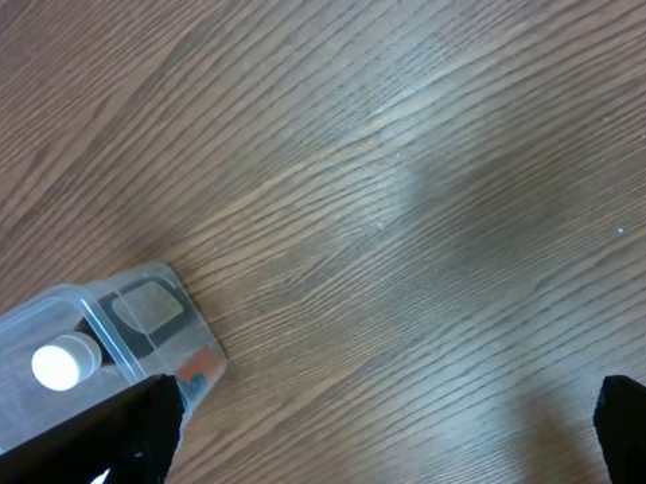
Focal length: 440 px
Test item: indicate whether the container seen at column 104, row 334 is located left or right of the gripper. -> Left!
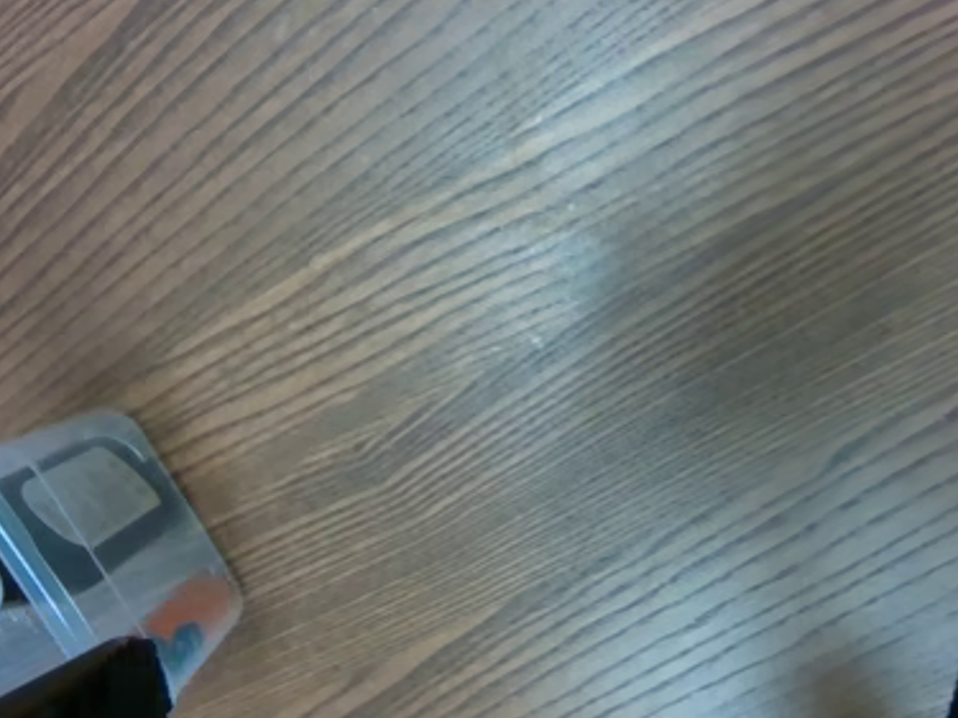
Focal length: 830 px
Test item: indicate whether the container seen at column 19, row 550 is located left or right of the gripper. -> Left!
